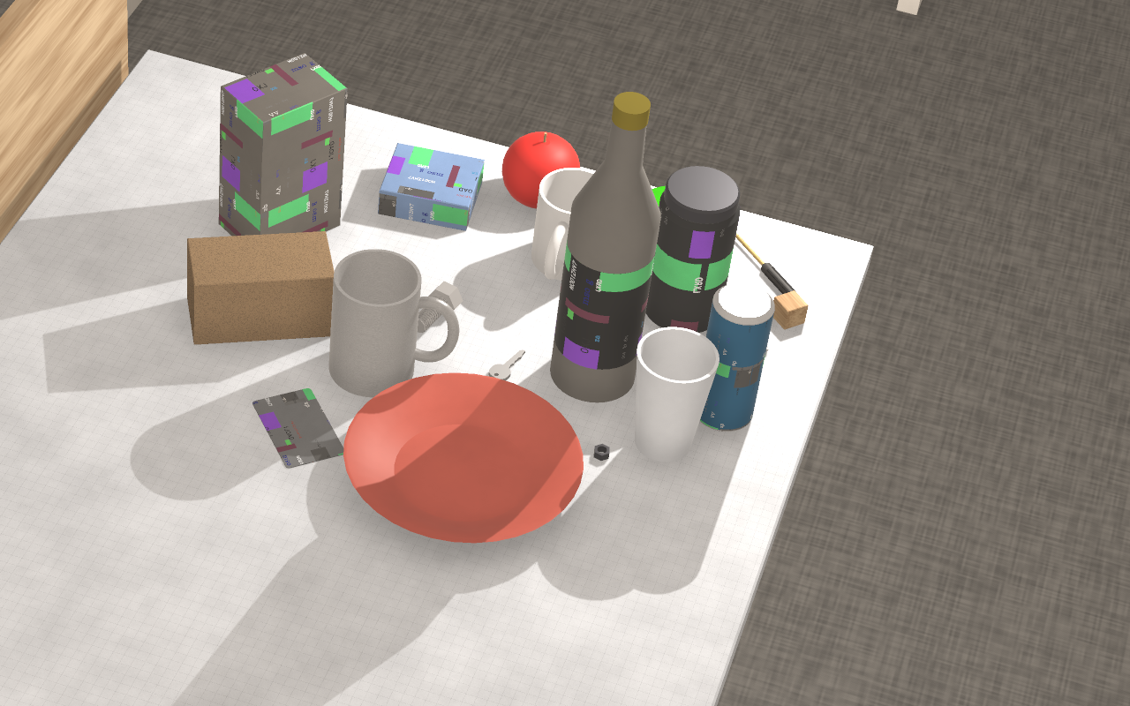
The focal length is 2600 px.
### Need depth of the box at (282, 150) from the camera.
Roughly 231 centimetres.

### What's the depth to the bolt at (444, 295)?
Roughly 233 centimetres.

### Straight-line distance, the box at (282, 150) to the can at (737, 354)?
Roughly 45 centimetres.

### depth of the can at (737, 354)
Roughly 221 centimetres.

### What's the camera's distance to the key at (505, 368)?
Roughly 230 centimetres.

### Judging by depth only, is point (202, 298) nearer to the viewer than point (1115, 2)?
Yes.

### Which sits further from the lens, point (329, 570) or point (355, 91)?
Point (355, 91).

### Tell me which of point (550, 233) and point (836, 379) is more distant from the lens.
Point (836, 379).

